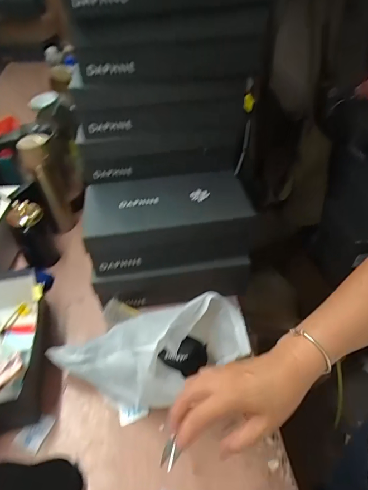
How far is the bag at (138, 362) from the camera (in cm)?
53.5
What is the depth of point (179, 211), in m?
0.619
